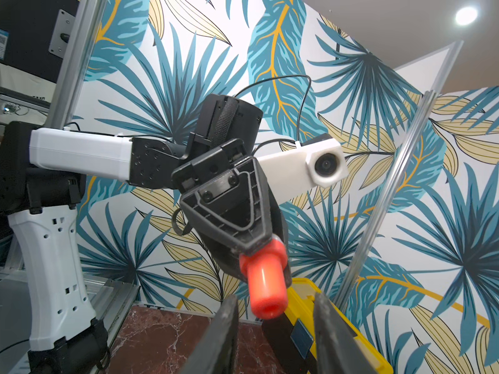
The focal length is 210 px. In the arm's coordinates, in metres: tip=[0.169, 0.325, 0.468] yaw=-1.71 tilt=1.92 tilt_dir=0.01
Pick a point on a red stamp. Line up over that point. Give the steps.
Red stamp: pixel (265, 284)
Going straight down, the gripper lands at: (276, 303)
Gap right in the picture ≈ -0.007 m
Gap up in the picture ≈ 0.004 m
Picture right, in the arm's axes = (cos(yaw), sin(yaw)) = (cos(-1.71), sin(-1.71)) = (-0.139, -0.990)
Picture up, in the arm's axes = (-sin(yaw), cos(yaw)) = (0.990, -0.139)
Move = gap right × picture right + gap up × picture up = -0.007 × (-0.139, -0.990) + 0.004 × (0.990, -0.139) = (0.005, 0.006) m
New position = tip + move = (0.169, 0.325) + (0.005, 0.006) = (0.174, 0.331) m
Length of the move = √(0.005² + 0.006²) = 0.008 m
Lined up to begin with (within 0.02 m)? 0.008 < 0.02, so yes
